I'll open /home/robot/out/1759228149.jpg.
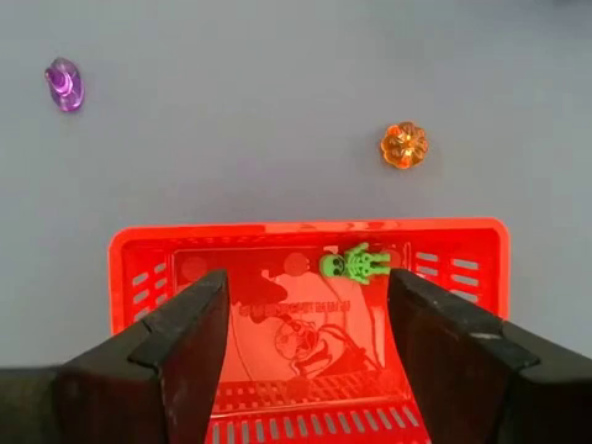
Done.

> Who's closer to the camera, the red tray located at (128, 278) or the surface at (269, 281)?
red tray located at (128, 278)
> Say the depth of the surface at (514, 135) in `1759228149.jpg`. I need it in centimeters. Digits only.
23.0
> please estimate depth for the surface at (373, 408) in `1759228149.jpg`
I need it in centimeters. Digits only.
20.8
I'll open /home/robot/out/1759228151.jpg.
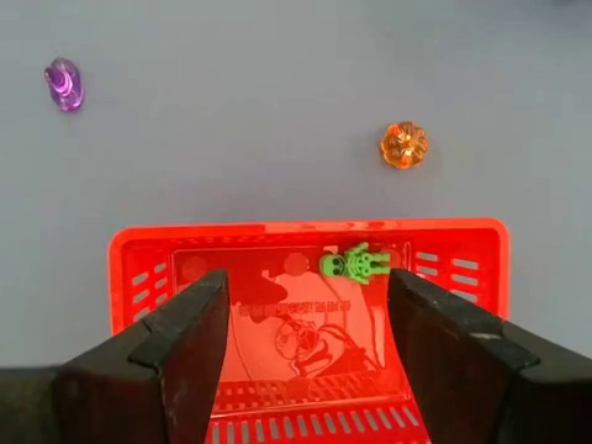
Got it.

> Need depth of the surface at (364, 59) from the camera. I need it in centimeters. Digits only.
21.1
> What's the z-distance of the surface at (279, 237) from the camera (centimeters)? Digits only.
16.5
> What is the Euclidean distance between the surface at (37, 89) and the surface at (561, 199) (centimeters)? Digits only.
28.5
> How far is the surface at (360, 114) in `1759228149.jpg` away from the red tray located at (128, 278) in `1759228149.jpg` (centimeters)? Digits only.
14.1
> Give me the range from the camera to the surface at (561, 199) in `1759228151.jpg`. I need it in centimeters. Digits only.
23.6
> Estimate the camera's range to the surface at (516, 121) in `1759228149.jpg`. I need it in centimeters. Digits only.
22.9
